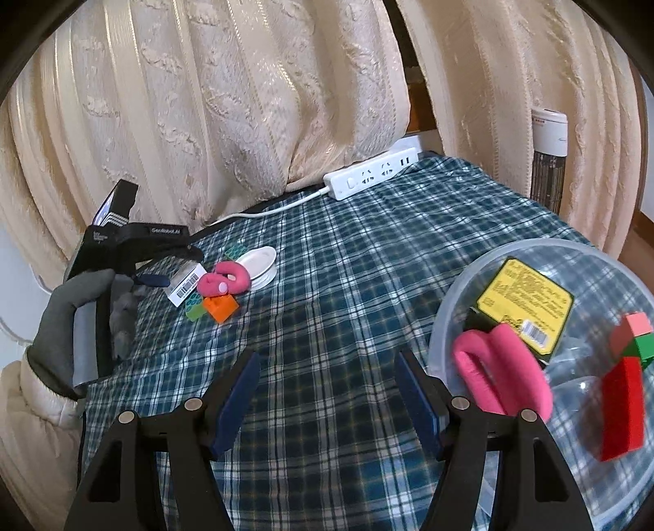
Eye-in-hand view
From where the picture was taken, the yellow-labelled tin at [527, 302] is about 12.4 centimetres away.
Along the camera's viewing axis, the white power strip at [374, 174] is 39.6 centimetres out.
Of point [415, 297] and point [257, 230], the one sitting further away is point [257, 230].
